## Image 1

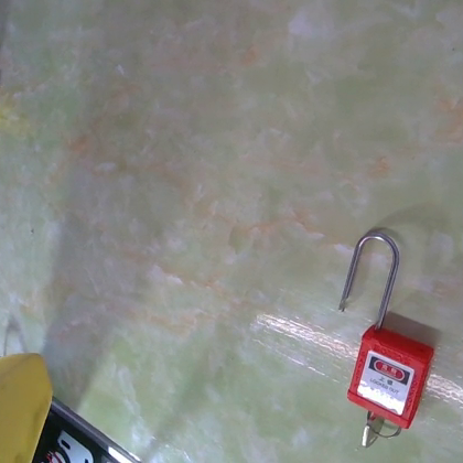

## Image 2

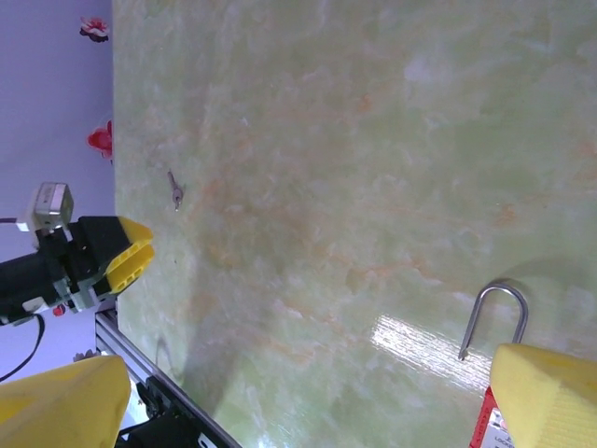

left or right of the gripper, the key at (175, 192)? left
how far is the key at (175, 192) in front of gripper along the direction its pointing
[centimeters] 35.6
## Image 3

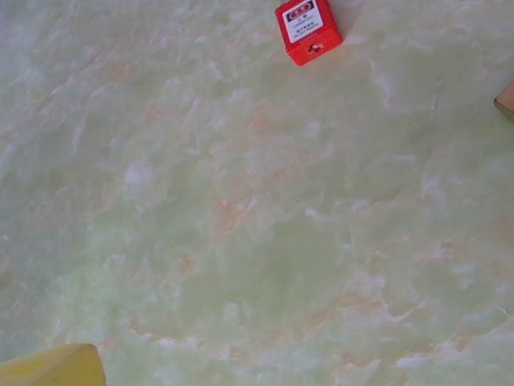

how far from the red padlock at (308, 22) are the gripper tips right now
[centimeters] 27.9
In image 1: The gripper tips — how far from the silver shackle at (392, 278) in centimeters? 18.2
